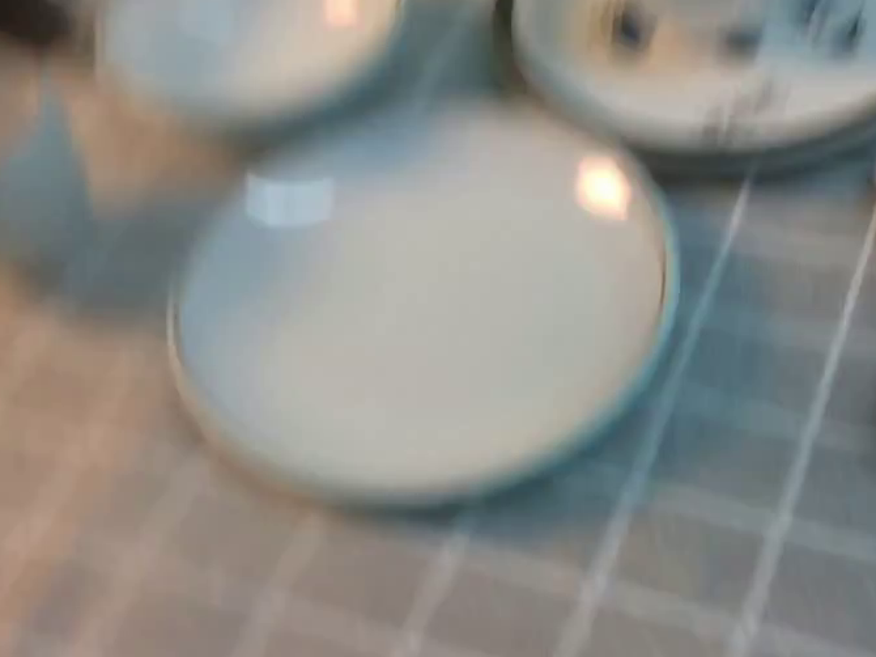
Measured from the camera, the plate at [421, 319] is 42.9 centimeters away.
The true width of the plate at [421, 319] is 18.0 centimeters.
